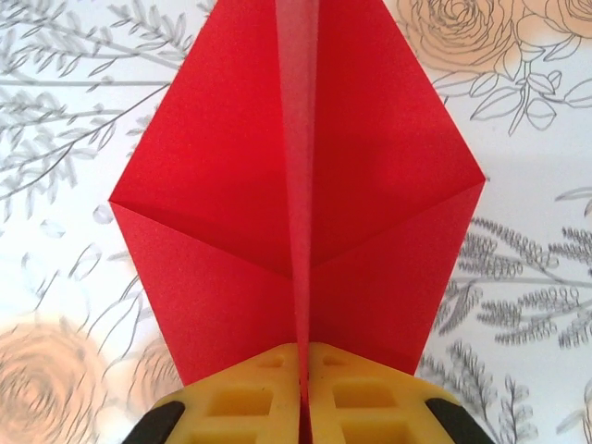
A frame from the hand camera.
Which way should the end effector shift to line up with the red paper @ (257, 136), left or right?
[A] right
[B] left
B
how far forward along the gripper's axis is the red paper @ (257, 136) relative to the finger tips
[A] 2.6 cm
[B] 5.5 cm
A
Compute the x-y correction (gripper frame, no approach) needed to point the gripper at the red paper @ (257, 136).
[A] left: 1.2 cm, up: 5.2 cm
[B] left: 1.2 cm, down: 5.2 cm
A
